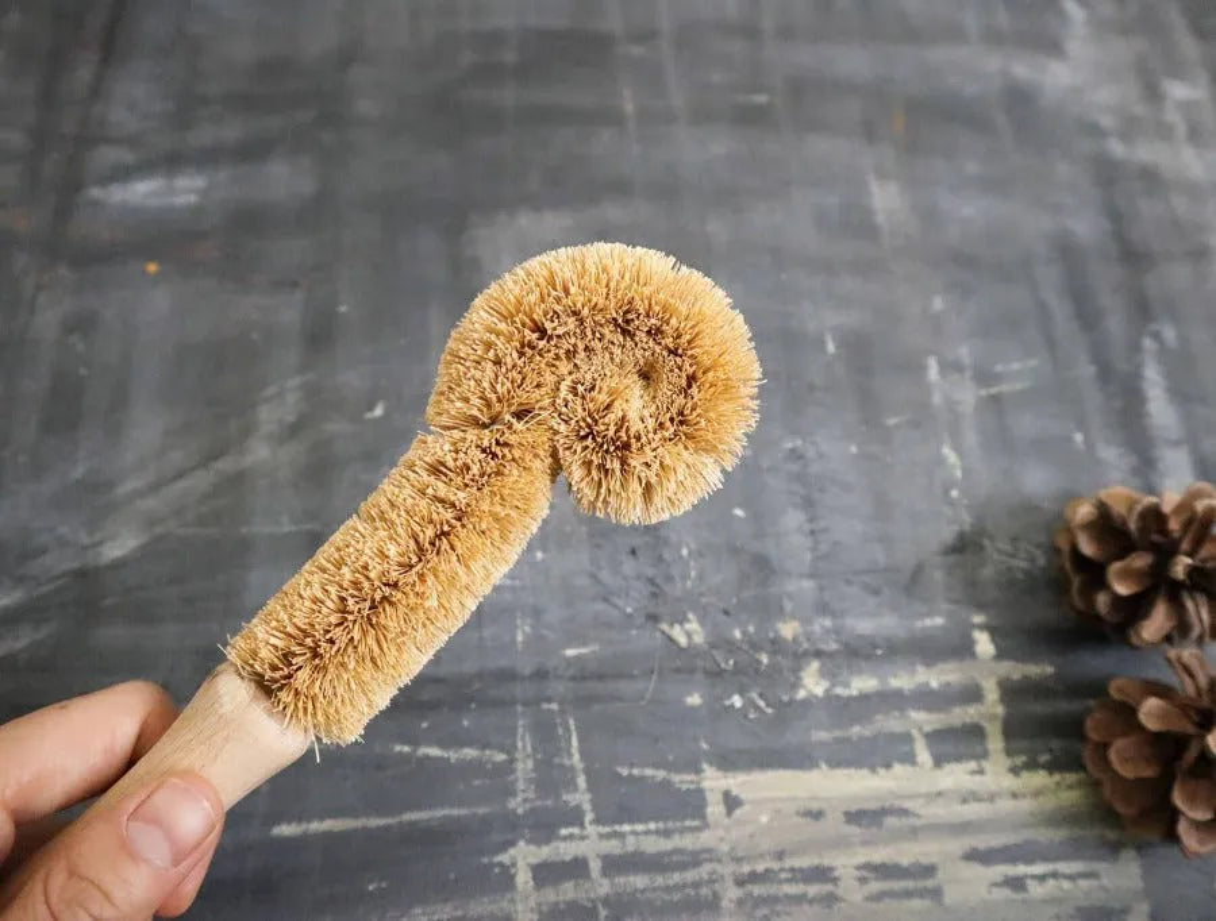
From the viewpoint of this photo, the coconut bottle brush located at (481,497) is 229 mm away.
